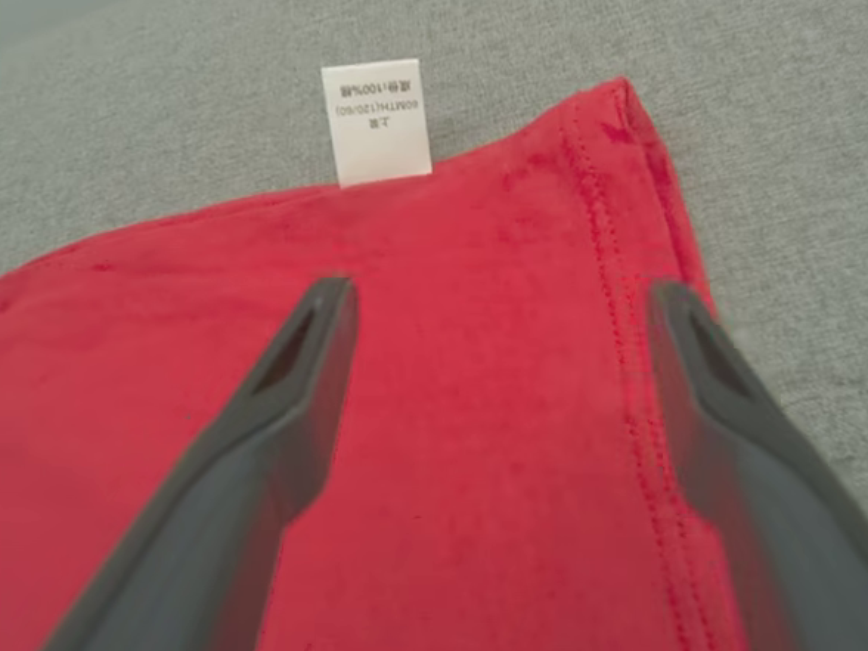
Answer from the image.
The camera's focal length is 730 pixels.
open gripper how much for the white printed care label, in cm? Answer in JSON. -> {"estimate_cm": 2.5}
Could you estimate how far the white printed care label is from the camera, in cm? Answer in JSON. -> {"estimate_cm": 19.1}
